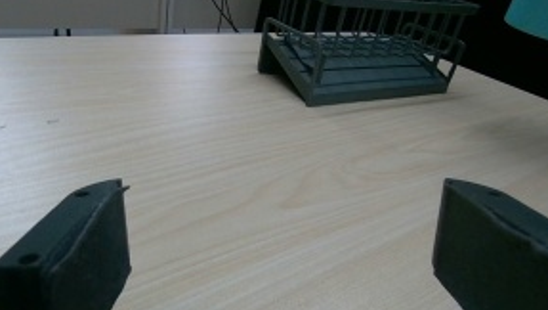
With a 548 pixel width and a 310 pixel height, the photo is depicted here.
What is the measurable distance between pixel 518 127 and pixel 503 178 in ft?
0.53

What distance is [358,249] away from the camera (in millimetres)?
243

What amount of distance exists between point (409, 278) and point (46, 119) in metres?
0.27

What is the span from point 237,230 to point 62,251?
172mm

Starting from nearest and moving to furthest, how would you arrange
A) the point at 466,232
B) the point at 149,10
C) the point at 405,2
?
the point at 466,232, the point at 405,2, the point at 149,10

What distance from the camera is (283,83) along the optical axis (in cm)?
46.5

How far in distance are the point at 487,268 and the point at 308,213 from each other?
7.19 inches

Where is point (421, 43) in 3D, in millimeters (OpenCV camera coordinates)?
(197, -150, 577)

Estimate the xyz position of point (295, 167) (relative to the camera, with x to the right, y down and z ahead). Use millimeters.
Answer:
(15, 9, 310)

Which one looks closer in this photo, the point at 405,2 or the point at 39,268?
the point at 39,268

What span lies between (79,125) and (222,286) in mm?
178

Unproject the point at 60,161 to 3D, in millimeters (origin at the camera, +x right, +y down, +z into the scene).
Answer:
(-137, 4, 256)

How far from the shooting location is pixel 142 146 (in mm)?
293

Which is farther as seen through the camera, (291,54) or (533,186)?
(291,54)

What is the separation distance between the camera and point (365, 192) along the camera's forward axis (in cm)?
30.0

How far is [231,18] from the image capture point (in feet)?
6.29

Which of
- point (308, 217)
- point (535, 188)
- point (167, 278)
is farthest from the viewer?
point (535, 188)

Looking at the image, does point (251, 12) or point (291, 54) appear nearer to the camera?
point (291, 54)

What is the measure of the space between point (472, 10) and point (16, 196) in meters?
0.49

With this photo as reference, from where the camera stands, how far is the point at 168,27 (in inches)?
69.40

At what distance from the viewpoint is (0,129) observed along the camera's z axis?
27.5 centimetres

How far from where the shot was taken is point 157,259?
0.20m

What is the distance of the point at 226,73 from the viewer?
1.487 ft
